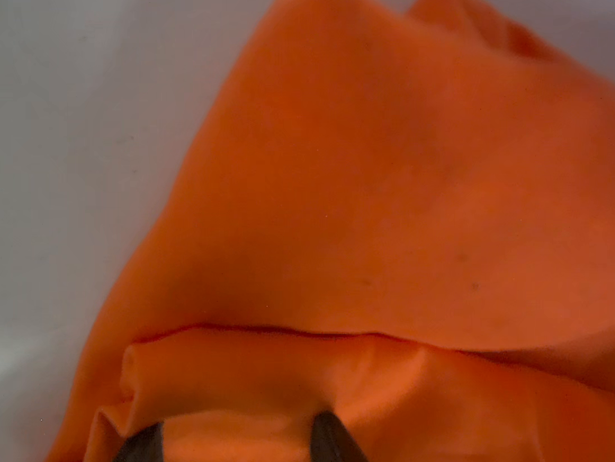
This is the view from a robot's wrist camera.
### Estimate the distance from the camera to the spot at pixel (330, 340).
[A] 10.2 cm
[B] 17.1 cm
[A] 10.2 cm

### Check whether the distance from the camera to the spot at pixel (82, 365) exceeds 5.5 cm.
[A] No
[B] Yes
[B] Yes

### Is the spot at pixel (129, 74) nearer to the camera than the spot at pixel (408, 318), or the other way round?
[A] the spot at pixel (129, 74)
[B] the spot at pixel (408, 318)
[A] the spot at pixel (129, 74)

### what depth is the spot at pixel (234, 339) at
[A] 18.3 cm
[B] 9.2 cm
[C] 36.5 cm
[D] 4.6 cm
[B] 9.2 cm

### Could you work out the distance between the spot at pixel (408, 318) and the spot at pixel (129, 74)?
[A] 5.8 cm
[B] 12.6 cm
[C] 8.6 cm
[C] 8.6 cm

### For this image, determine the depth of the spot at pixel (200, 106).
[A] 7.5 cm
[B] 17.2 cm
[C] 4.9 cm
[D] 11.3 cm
[A] 7.5 cm

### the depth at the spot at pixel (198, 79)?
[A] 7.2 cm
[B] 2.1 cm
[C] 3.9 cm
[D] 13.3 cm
[A] 7.2 cm

